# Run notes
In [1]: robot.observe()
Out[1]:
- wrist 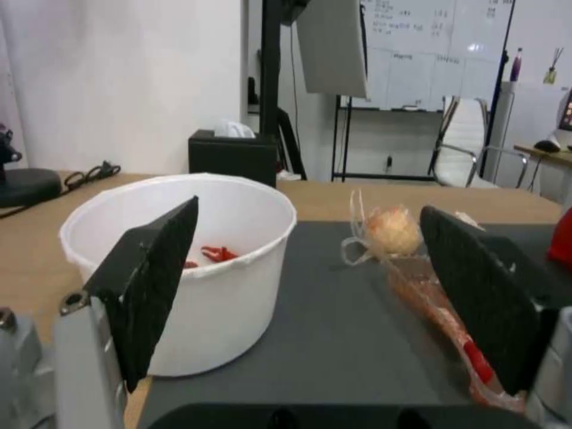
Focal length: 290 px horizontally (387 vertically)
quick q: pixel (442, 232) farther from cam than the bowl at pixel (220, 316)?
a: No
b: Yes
a

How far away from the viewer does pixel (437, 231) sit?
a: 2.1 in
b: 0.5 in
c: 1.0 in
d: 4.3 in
d

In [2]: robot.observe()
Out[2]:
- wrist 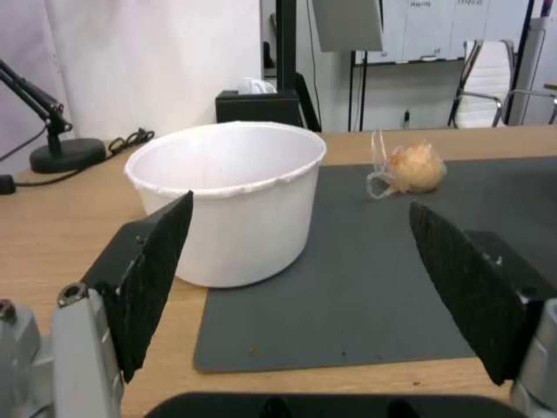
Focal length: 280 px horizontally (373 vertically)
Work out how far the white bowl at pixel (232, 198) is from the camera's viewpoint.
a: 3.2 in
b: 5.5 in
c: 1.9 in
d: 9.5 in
d

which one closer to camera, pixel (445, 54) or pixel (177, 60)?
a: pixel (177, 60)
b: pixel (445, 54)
a

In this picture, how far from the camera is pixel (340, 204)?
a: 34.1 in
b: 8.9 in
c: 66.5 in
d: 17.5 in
d

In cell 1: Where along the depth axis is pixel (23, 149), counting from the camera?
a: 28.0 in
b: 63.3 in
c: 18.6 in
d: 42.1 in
a

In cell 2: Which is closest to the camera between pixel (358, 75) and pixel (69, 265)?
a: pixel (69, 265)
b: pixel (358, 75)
a

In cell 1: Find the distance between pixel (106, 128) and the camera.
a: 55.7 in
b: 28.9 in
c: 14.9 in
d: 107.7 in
b

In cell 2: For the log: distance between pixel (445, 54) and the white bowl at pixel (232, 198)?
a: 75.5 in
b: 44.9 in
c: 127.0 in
c

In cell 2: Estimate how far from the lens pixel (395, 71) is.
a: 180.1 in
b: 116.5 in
b

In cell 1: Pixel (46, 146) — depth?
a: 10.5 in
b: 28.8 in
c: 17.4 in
b

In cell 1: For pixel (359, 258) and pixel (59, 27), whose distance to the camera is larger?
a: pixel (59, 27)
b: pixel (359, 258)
a

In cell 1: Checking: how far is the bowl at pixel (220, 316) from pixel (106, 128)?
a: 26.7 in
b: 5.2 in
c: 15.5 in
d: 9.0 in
a

